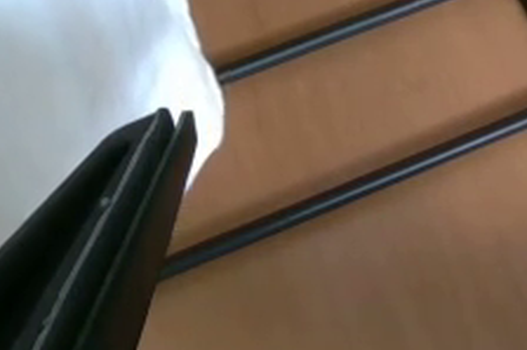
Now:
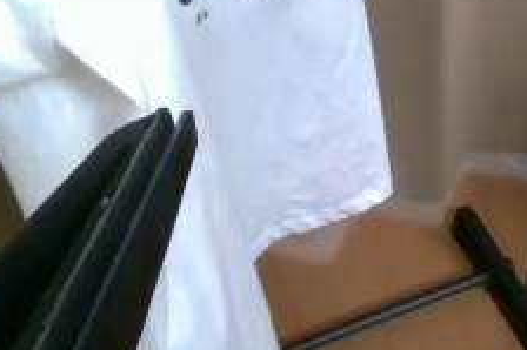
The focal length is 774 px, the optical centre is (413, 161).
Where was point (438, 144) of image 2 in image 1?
out of view
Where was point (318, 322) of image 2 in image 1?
[288, 28]
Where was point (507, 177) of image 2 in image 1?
out of view
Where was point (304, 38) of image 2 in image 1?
out of view
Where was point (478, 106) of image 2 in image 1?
out of view
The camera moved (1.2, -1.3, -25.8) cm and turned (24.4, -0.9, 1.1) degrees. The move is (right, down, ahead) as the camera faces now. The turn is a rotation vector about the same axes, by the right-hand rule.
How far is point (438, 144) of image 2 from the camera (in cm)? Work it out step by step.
In image 1: out of view, so can't triangulate
Estimated depth ≈ 109.2 cm
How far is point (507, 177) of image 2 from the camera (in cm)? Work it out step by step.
In image 1: out of view, so can't triangulate
Estimated depth ≈ 125.8 cm
